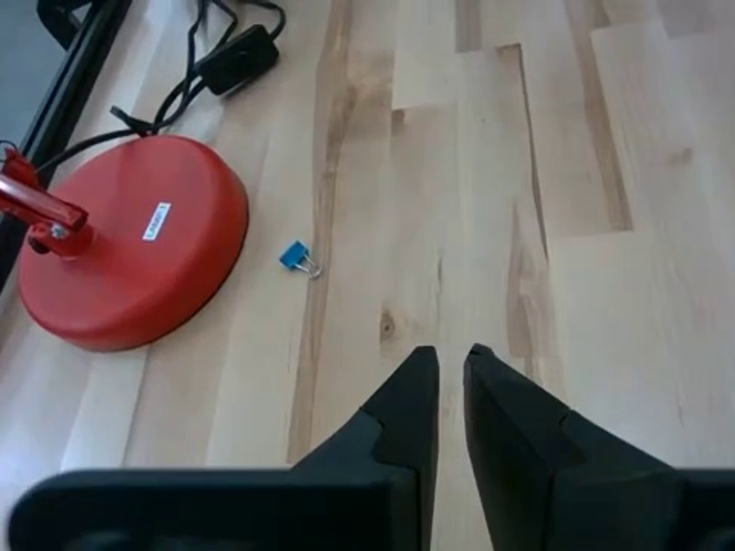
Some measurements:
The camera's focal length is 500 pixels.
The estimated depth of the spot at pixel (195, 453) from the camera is twenty-six centimetres.
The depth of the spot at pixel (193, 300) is twenty-nine centimetres.
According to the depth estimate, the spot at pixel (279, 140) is thirty-five centimetres from the camera.
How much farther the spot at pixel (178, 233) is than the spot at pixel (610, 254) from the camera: six centimetres.
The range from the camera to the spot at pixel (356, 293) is twenty-seven centimetres.
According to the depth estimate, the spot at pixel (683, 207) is twenty-four centimetres from the camera.
